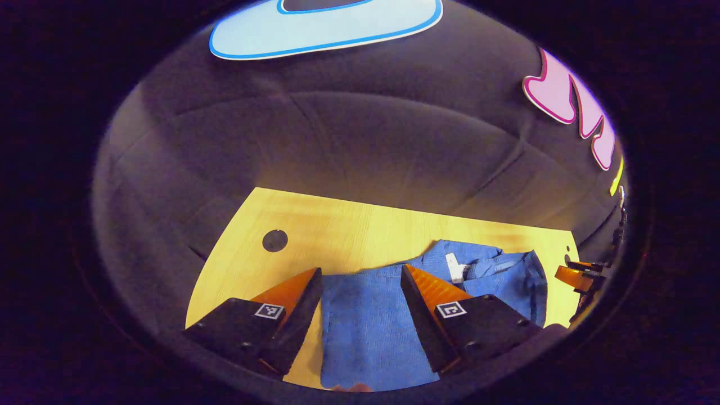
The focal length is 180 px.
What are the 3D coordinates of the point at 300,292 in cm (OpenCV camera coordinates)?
(-4.0, 6.4, 10.2)

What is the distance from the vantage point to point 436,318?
0.07 metres

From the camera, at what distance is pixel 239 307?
6.4 cm

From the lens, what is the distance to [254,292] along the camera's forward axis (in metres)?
0.29

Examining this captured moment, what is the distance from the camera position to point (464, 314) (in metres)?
0.06

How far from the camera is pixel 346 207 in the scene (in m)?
0.41

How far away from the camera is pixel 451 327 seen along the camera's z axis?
0.182 ft

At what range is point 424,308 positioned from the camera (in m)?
0.09

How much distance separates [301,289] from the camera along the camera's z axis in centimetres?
10.6

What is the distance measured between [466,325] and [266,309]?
9.7 centimetres

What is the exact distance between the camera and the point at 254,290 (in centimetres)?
29.1

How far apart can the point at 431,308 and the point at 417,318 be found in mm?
23

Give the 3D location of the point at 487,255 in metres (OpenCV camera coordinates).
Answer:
(0.281, 0.121, 0.312)

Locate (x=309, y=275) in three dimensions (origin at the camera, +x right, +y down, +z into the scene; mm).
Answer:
(-41, 61, 130)

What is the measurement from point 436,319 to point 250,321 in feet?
0.30

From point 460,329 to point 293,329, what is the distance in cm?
8.3
